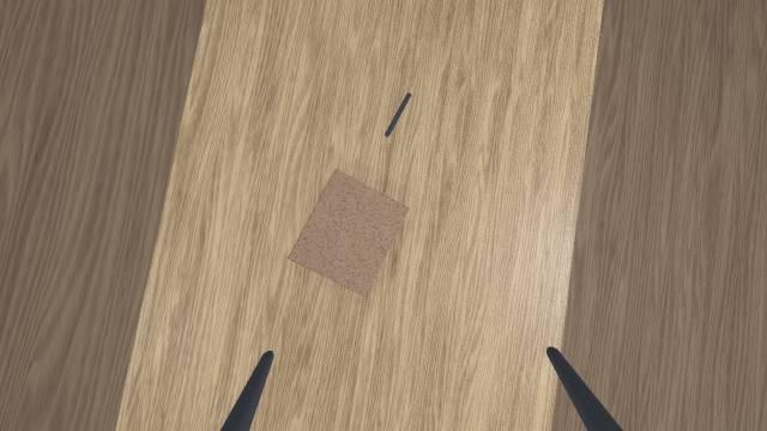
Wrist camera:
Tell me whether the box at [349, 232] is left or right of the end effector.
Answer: left
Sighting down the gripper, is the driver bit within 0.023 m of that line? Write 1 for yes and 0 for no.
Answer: 0
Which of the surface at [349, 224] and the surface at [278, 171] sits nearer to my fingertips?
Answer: surface at [349, 224]
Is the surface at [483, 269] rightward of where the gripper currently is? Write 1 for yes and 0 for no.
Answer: 1
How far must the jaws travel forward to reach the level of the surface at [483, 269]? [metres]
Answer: 0.32
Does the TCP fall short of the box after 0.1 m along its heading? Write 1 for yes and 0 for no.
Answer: 1
